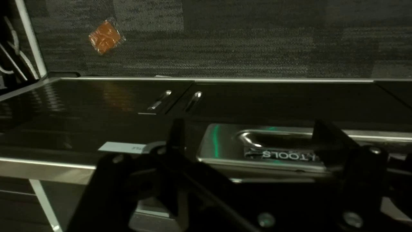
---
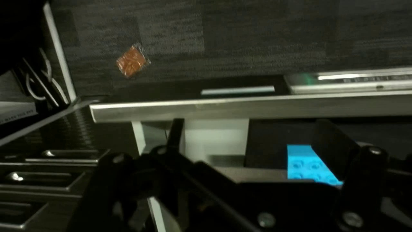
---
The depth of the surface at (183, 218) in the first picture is 4.0 inches.
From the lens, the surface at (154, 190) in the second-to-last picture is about 4.6 inches away.
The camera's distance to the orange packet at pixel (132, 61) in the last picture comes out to 45.3 inches.
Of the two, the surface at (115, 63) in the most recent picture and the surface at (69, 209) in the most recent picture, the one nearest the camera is the surface at (69, 209) in the most recent picture.
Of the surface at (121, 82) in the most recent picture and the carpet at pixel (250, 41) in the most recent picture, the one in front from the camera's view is the carpet at pixel (250, 41) in the most recent picture.
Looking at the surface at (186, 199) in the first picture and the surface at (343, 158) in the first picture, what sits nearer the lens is the surface at (186, 199) in the first picture.
